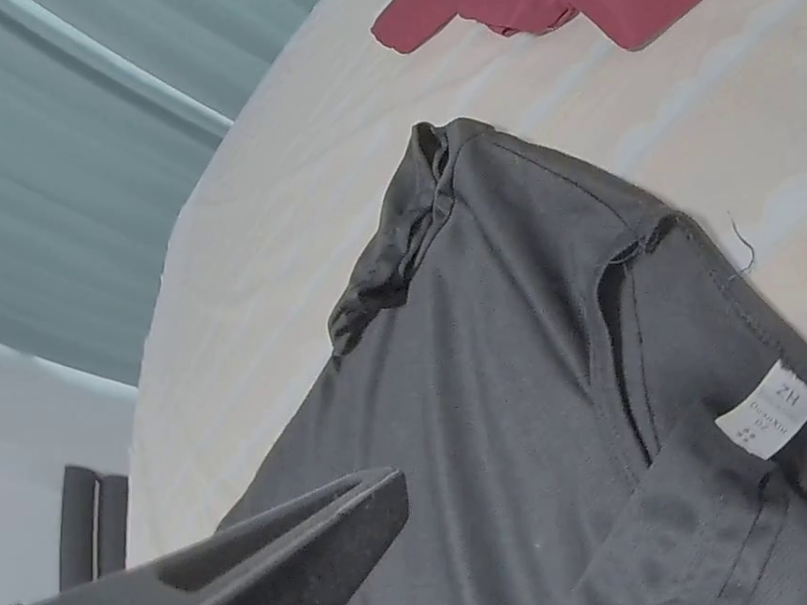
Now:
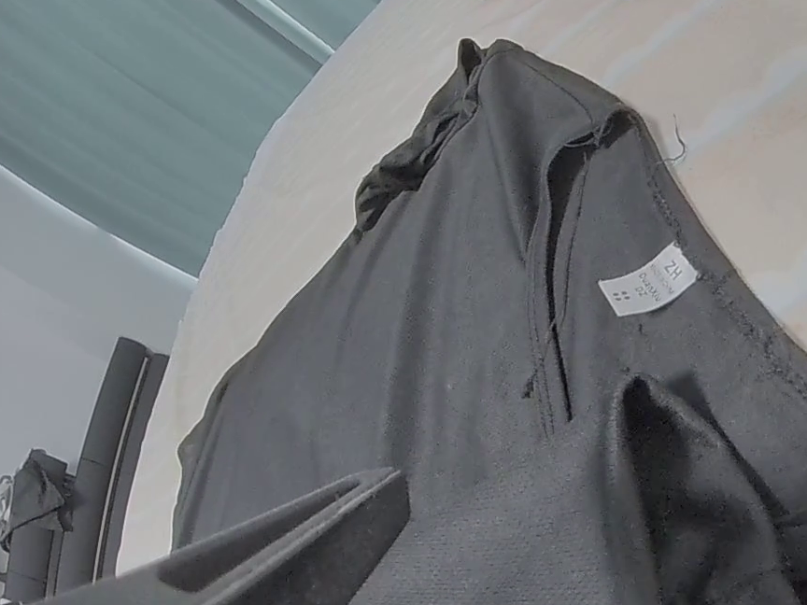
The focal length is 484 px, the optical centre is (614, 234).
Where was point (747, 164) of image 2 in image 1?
out of view
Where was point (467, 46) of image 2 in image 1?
[423, 128]
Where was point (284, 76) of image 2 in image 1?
[184, 157]
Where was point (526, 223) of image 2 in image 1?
[577, 350]
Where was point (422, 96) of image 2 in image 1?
[370, 185]
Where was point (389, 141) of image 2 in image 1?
[343, 244]
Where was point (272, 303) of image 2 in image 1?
[243, 436]
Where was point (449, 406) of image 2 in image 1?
[546, 569]
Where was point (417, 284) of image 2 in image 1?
[448, 429]
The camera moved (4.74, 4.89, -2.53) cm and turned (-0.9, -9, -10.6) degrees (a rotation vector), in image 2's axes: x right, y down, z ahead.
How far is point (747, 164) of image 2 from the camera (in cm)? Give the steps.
Same point in image 1: out of view, so can't triangulate
Depth by eye: about 16.8 cm
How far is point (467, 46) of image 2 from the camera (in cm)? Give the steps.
Same point in image 1: (423, 128)
Lens distortion: too large to triangulate
Depth by eye: about 33.0 cm
